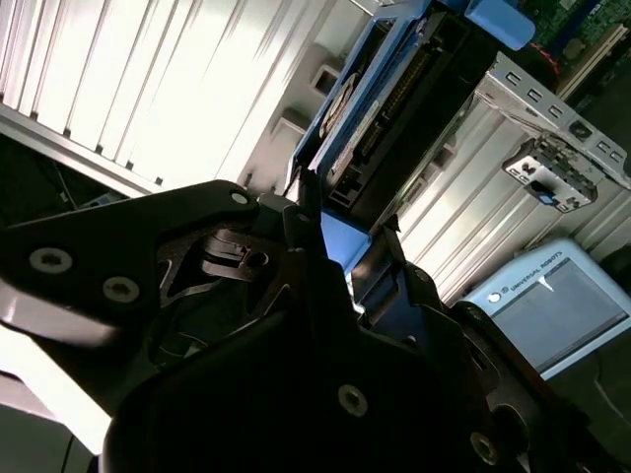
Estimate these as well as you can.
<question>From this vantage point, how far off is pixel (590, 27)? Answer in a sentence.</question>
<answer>It's roughly 0.397 m from the lens.</answer>
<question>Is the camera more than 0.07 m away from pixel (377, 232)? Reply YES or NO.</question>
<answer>YES</answer>
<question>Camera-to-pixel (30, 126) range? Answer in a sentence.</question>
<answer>The depth is 0.463 m.</answer>
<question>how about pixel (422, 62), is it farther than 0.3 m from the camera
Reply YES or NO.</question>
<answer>NO</answer>
